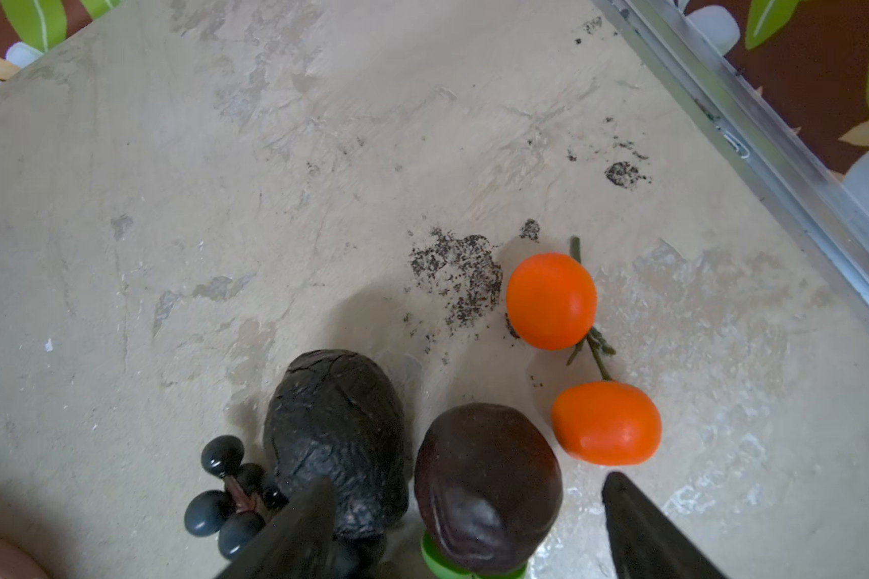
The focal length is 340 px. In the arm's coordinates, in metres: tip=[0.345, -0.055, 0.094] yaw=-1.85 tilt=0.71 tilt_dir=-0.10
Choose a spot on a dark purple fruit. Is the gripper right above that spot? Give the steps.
Dark purple fruit: pixel (486, 482)
Spot straight below the gripper: (479, 472)
Error right in the picture: about 0.003 m
Error up in the picture: about -0.003 m
Picture right, in the arm's axes = (cos(yaw), sin(yaw)) = (cos(-1.85), sin(-1.85)) = (-0.276, -0.961)
Picture up, in the arm's axes = (-sin(yaw), cos(yaw)) = (0.961, -0.276)
Move = error right * picture right + error up * picture up = 0.003 * (-0.276, -0.961) + (-0.003) * (0.961, -0.276) = (-0.004, -0.002) m
Target = tip + move = (0.345, -0.055) + (-0.004, -0.002) = (0.341, -0.057) m
Distance to move = sqrt((-0.004)^2 + (-0.002)^2) = 0.004 m
Lined up (within 0.02 m)? 0.004 < 0.02, so yes
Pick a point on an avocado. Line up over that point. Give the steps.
Avocado: pixel (340, 419)
Spot straight below the gripper: (479, 472)
Error right in the picture: about -0.054 m
Error up in the picture: about 0.016 m
Picture right, in the arm's axes = (cos(yaw), sin(yaw)) = (cos(-1.85), sin(-1.85)) = (-0.276, -0.961)
Picture up, in the arm's axes = (-sin(yaw), cos(yaw)) = (0.961, -0.276)
Move = error right * picture right + error up * picture up = -0.054 * (-0.276, -0.961) + 0.016 * (0.961, -0.276) = (0.030, 0.047) m
Target = tip + move = (0.345, -0.055) + (0.030, 0.047) = (0.375, -0.008) m
Distance to move = sqrt(0.030^2 + 0.047^2) = 0.056 m
Lined up already (within 0.02 m)? 0.056 >= 0.02, so no
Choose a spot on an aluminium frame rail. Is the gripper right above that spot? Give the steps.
Aluminium frame rail: pixel (769, 141)
Spot straight below the gripper: (479, 472)
Error right in the picture: about 0.169 m
Error up in the picture: about 0.164 m
Picture right, in the arm's axes = (cos(yaw), sin(yaw)) = (cos(-1.85), sin(-1.85)) = (-0.276, -0.961)
Picture up, in the arm's axes = (-sin(yaw), cos(yaw)) = (0.961, -0.276)
Move = error right * picture right + error up * picture up = 0.169 * (-0.276, -0.961) + 0.164 * (0.961, -0.276) = (0.111, -0.208) m
Target = tip + move = (0.345, -0.055) + (0.111, -0.208) = (0.456, -0.263) m
Distance to move = sqrt(0.111^2 + (-0.208)^2) = 0.236 m
Lined up (within 0.02 m)? 0.236 >= 0.02, so no
